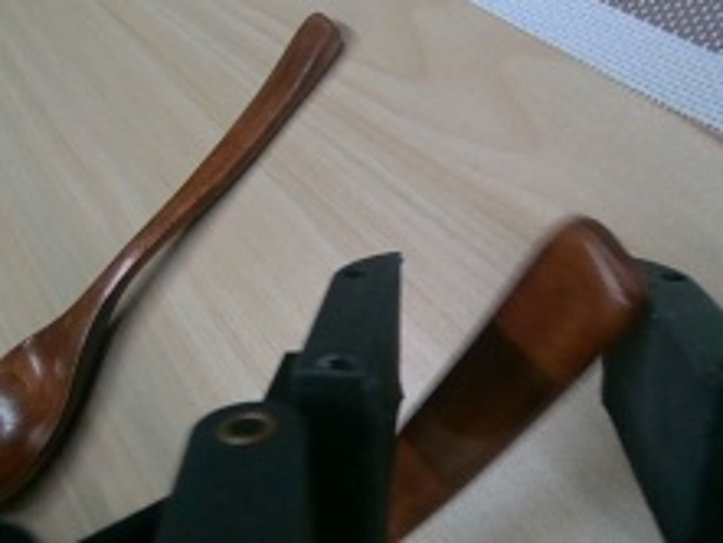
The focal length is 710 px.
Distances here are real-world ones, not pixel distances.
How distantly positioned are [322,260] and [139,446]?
0.239 feet

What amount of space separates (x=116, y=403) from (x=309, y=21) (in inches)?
4.80

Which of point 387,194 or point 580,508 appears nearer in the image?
point 580,508

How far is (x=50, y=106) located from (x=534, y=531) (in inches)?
9.53

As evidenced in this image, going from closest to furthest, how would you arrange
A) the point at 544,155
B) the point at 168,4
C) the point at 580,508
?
the point at 580,508 → the point at 544,155 → the point at 168,4

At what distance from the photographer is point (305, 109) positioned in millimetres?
204

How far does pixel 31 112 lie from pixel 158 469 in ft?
0.55

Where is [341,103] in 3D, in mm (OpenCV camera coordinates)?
(-5, -46, 196)

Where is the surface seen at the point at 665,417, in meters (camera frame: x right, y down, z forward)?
(0.034, 0.016, 0.078)

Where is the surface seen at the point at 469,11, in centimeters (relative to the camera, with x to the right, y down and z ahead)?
(2.8, -6.7, 18.0)

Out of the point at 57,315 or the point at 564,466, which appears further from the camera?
the point at 57,315

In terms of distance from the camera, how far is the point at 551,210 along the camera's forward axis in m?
0.15

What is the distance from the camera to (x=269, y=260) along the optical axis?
0.19 meters

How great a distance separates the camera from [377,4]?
0.20m

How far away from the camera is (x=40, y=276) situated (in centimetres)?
25.2

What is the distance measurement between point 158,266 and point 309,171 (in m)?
0.06

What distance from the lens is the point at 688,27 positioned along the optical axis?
0.14m

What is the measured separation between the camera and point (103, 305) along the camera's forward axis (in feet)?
0.70

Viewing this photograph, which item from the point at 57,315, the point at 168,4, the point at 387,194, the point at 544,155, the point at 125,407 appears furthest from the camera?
the point at 168,4

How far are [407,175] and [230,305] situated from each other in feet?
0.20

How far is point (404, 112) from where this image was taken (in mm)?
182

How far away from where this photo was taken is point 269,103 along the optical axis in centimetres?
20.5

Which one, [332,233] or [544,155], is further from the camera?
[332,233]
